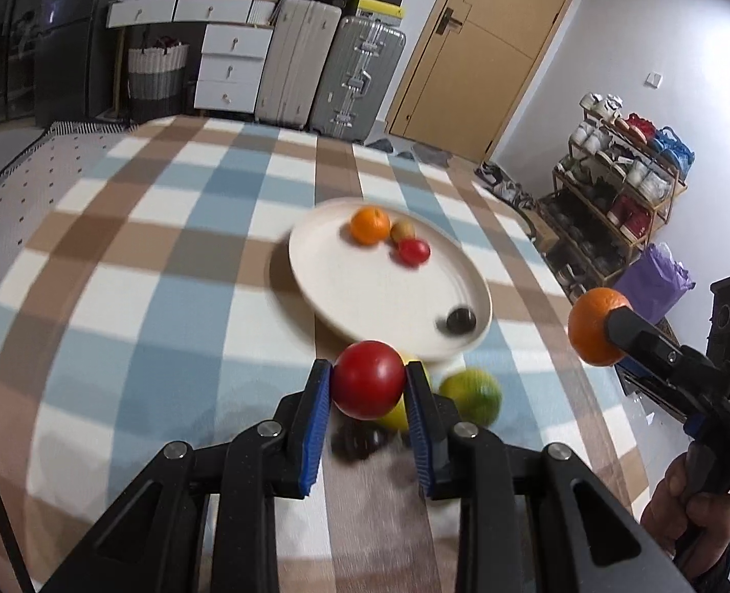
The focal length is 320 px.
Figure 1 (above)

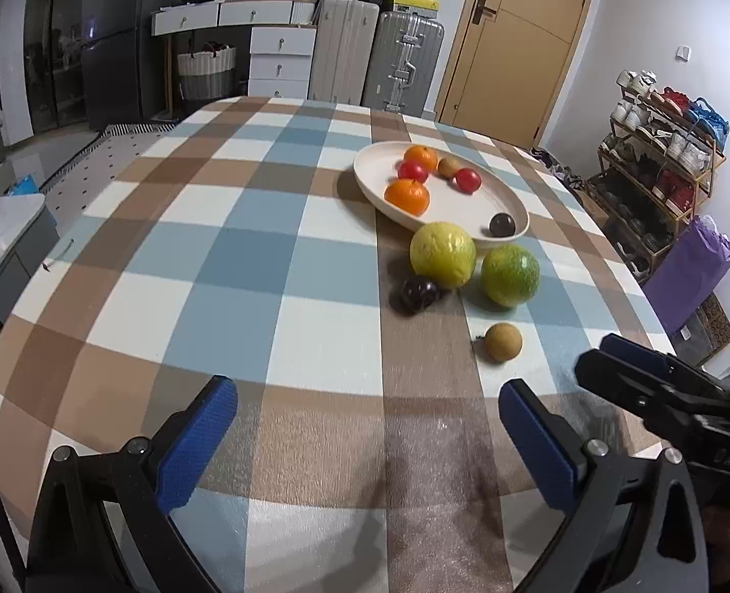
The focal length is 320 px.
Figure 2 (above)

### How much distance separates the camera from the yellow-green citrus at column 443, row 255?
206 mm.

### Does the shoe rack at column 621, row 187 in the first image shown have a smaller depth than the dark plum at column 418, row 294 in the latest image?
Nope.

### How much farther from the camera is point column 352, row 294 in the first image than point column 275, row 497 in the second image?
147 mm.

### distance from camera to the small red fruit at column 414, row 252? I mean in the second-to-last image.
313 mm.

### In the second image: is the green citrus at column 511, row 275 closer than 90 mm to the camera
Nope.

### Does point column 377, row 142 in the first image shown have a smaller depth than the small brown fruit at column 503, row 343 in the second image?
Nope.

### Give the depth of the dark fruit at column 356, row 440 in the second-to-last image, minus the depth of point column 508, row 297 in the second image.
-44 mm.

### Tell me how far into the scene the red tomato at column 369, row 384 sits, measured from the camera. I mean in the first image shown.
111 mm.

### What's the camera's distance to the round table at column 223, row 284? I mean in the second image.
203 mm.

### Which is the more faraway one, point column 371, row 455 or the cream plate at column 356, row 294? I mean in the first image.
The cream plate at column 356, row 294.

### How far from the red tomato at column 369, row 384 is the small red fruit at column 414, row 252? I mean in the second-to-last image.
221 mm.

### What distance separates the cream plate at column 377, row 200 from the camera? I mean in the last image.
265 mm.

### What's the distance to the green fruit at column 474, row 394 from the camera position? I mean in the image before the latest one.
189 mm.

